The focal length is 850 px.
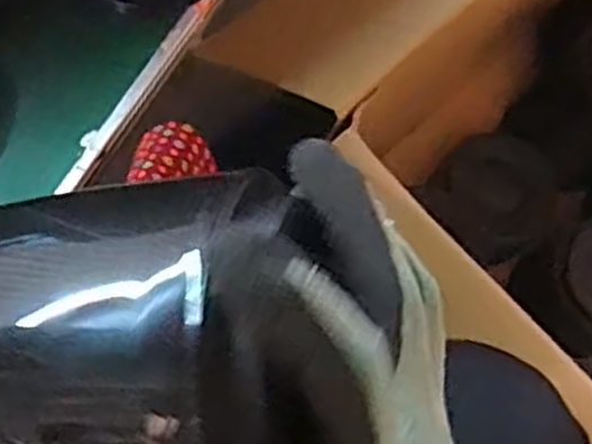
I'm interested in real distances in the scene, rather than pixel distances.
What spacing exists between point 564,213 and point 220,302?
0.795m

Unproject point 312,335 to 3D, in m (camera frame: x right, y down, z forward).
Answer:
(0.003, 0.028, 0.213)

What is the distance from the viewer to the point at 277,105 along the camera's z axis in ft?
3.177

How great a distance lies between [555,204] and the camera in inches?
37.74

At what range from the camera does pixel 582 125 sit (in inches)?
36.81

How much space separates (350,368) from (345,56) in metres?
0.496

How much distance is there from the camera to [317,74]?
667 millimetres

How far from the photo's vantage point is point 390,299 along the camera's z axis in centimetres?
25.8

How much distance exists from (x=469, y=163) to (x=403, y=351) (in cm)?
73.5

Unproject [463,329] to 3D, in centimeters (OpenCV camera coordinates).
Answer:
(11.4, 7.5, 63.0)

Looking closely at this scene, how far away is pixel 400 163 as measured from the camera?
3.449 feet

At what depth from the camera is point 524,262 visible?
3.210ft

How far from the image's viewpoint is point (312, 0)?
76.6cm

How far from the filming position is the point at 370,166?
64.2 cm

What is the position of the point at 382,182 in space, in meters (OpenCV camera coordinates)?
(0.061, -0.030, 0.641)
